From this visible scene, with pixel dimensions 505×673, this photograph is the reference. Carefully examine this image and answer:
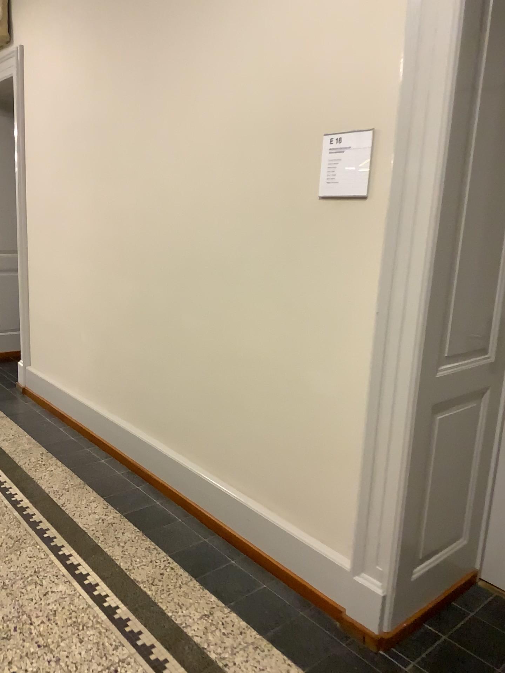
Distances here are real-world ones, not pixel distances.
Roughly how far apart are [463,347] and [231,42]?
1514 mm

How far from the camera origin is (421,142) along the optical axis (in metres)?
1.63

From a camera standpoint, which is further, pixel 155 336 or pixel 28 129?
pixel 28 129

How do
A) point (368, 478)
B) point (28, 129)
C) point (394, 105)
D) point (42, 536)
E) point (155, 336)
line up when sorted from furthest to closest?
point (28, 129)
point (155, 336)
point (42, 536)
point (368, 478)
point (394, 105)

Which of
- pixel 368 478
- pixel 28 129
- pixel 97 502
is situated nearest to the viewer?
pixel 368 478

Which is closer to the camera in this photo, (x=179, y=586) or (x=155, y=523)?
(x=179, y=586)

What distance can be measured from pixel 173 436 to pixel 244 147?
4.91 ft

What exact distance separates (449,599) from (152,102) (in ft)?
8.42

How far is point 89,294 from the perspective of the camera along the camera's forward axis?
3.46 m

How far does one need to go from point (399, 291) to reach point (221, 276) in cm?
95

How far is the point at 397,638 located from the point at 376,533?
407mm

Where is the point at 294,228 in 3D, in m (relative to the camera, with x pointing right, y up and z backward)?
(0.16, 0.38, -2.11)

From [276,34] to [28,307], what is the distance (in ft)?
9.29

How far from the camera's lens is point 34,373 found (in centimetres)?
423

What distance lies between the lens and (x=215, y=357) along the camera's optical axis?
2555 mm

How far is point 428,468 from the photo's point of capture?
1912mm

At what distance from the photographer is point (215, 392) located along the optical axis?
102 inches

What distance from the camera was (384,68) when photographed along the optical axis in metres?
1.75

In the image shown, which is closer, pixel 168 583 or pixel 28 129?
pixel 168 583

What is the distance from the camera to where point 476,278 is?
5.94 feet

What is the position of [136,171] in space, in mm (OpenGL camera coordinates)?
(-599, 827, -2916)

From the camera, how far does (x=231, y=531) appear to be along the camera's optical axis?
8.18 ft

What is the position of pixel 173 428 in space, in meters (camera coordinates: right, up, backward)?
(-0.40, -0.52, -2.90)
